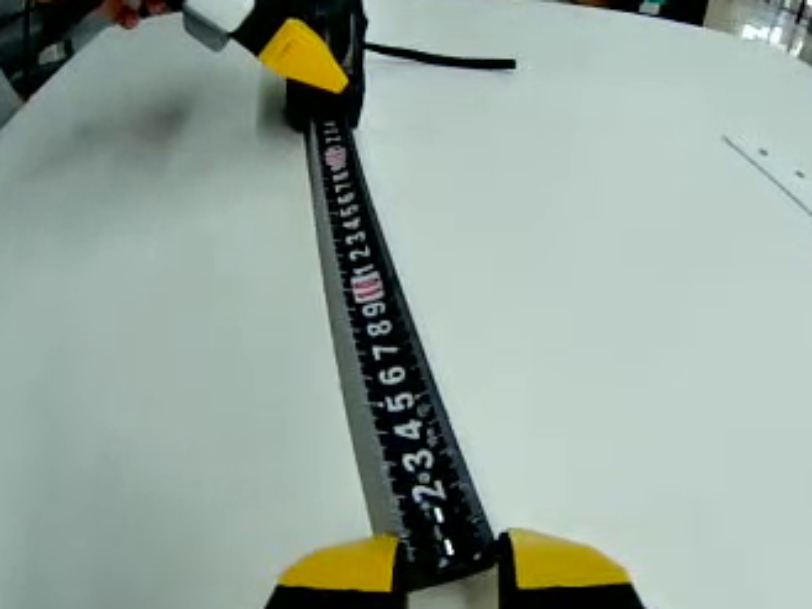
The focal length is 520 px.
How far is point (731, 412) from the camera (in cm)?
17.4
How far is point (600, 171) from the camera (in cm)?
29.4
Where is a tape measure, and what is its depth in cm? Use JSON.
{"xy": [420, 494], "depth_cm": 12.7}
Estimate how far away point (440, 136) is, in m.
0.303
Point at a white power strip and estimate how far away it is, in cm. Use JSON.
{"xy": [793, 183], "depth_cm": 33.2}
